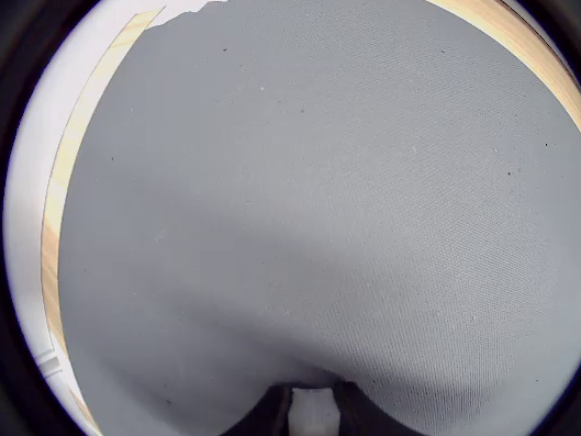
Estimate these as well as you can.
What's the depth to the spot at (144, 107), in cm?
approximately 8.9 cm
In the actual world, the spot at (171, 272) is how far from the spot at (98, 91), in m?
approximately 0.095 m
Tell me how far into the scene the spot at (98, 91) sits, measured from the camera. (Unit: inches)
approximately 3.7 in
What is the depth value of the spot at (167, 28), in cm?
approximately 9.1 cm
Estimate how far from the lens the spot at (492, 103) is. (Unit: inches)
approximately 2.9 in
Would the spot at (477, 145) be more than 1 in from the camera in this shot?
yes
